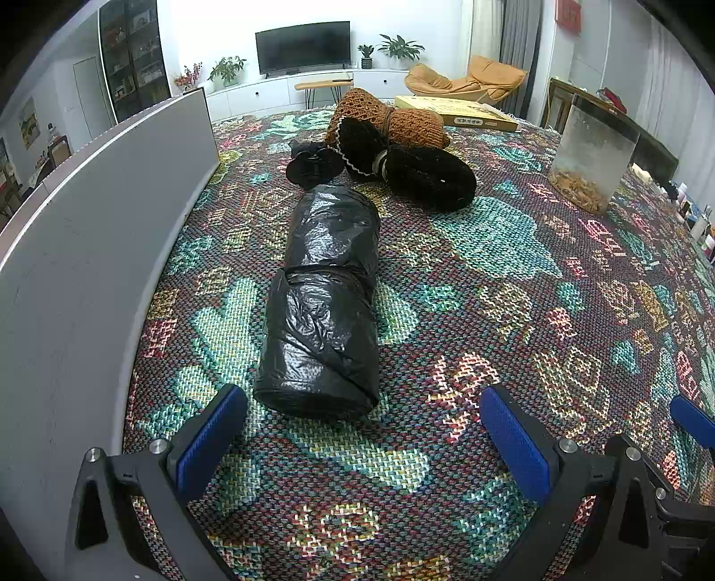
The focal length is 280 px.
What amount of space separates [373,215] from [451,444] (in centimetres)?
11.4

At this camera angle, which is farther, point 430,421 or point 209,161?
point 209,161

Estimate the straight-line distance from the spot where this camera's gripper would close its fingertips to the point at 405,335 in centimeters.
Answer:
3.0

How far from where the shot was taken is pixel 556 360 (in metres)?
0.12

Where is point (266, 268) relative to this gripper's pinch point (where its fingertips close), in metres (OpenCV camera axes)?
(-0.057, -0.058, 0.028)

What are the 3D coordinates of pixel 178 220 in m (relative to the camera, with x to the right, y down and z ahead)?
(-0.150, -0.071, 0.182)

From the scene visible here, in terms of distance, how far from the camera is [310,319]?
91 mm

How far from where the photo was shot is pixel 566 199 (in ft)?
0.73

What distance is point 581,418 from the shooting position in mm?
99

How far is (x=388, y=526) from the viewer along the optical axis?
0.267 ft

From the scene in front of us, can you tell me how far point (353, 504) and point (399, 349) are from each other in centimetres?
7.2

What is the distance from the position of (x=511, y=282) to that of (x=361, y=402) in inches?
4.85

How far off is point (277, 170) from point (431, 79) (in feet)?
6.87

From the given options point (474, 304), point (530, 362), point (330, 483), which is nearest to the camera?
point (330, 483)

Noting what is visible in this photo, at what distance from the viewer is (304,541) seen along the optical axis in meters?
0.08

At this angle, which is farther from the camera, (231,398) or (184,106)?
(184,106)

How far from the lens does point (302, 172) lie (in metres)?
0.19

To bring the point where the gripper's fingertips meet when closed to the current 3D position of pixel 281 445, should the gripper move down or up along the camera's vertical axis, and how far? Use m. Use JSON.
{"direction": "down", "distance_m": 0.022}

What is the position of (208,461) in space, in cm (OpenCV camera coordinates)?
(-5.1, 5.1, 7.1)

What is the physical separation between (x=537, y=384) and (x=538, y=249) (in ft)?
0.35

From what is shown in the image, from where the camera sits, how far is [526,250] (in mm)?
168

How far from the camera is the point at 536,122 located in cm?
164.5

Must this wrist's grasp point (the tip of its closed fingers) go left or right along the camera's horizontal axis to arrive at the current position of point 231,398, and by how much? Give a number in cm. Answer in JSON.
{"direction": "left", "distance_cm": 5.1}

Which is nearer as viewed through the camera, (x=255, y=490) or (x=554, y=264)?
(x=255, y=490)

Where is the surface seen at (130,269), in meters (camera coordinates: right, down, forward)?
(-0.140, -0.023, 0.122)

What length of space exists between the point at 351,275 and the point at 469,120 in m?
0.39

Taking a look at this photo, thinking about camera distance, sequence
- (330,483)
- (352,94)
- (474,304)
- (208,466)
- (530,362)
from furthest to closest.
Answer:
1. (352,94)
2. (474,304)
3. (530,362)
4. (330,483)
5. (208,466)
